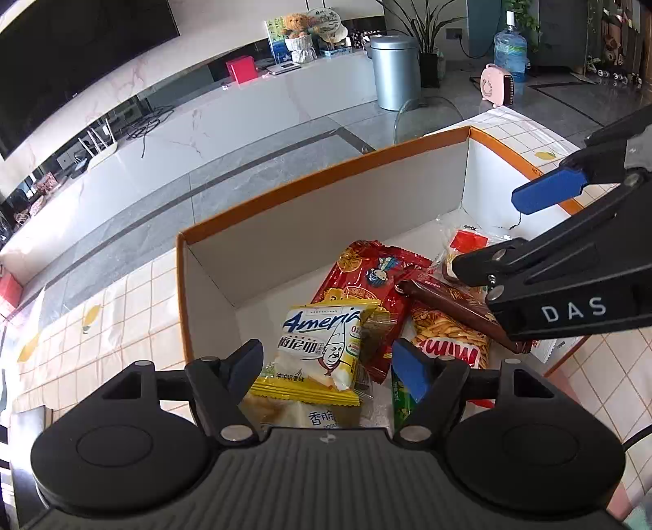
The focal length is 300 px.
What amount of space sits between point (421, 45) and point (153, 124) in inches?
63.02

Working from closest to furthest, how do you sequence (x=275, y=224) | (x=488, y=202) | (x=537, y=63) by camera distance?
1. (x=275, y=224)
2. (x=488, y=202)
3. (x=537, y=63)

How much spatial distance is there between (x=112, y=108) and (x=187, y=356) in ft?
5.618

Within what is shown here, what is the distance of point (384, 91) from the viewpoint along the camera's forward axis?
1357 millimetres

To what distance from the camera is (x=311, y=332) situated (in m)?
0.195

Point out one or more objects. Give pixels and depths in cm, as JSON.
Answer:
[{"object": "yellow america packet", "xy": [322, 347], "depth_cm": 18.3}]

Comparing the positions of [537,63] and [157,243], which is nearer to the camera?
[157,243]

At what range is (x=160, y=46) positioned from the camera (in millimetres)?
1035

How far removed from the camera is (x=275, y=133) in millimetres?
1446

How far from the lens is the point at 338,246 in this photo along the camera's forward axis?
308mm

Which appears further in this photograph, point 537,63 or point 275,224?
point 537,63

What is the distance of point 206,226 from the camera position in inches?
9.07

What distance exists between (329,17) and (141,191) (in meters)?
1.379

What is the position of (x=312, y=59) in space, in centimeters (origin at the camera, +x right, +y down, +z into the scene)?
(-8.4, -113.1, 132.9)

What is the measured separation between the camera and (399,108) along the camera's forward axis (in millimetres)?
1401

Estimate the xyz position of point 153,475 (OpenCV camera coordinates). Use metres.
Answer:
(-0.034, 0.040, 0.042)

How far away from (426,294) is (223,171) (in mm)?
1314

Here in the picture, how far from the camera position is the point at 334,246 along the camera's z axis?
0.304 meters
